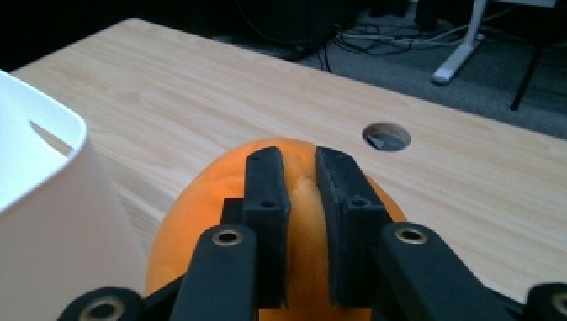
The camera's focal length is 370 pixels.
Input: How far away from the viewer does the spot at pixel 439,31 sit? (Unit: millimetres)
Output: about 1979 millimetres
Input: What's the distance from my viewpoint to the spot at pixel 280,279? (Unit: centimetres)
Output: about 7.8 centimetres
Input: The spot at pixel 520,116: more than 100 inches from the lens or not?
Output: no
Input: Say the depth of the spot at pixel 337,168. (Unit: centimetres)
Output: about 9.4 centimetres
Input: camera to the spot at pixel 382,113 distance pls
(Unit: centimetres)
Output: about 43.1 centimetres
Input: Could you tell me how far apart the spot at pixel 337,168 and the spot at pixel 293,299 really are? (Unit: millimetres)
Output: about 33 millimetres
